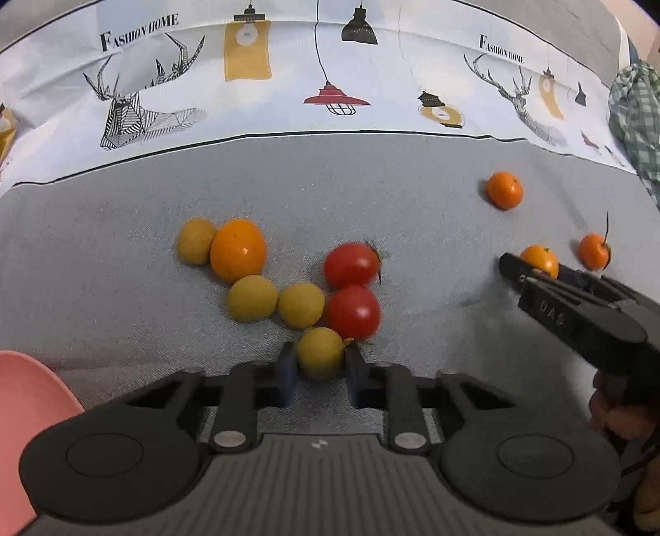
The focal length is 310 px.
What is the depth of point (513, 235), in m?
0.246
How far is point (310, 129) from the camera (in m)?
0.286
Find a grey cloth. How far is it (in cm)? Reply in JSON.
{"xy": [99, 298], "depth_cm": 17.0}
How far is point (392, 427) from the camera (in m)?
0.065
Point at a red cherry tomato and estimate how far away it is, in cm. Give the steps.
Location: (354, 309)
Edge pixels: (326, 312), (380, 312)
Size in the image = 380 − 326 = 54 px
Actual size ≈ 3.0 cm
Distance from the camera = focal length × actual size / size in the image = 310 × 3.0 / 54 = 17.2 cm
